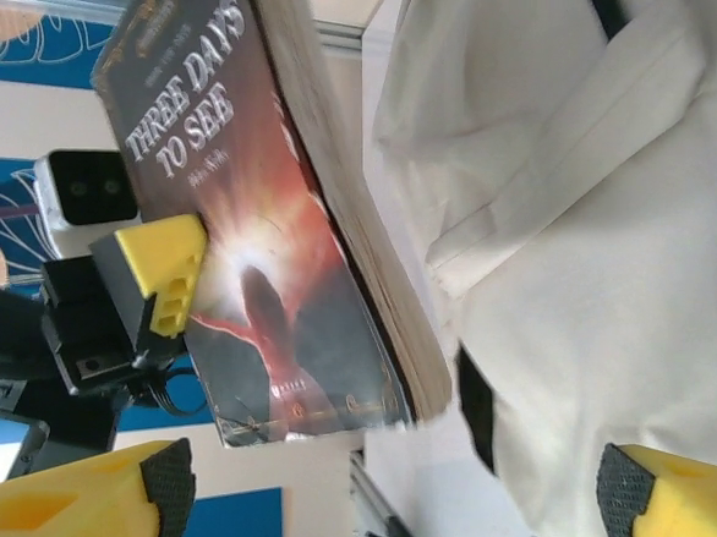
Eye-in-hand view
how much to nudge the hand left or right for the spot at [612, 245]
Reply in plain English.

From here, 9.6 centimeters right.

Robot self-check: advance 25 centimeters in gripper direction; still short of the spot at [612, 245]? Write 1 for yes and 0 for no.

0

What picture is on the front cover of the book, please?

A figure with outstretched arms before a bright glow

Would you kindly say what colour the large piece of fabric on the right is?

The fabric on the right is off-white.

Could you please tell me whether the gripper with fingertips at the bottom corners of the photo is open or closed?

It is open.

